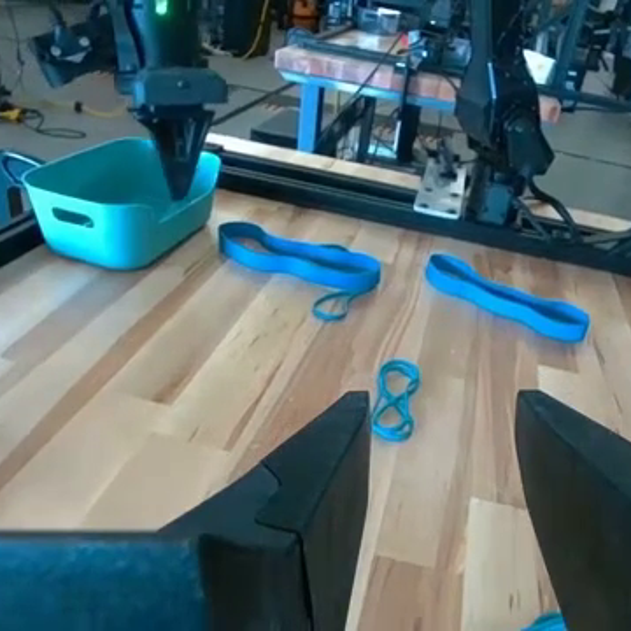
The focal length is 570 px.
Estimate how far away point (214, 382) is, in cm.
35.2
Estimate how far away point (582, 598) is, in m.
0.078
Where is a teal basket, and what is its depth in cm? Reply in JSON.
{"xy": [111, 219], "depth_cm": 40.8}
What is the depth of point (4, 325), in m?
0.364
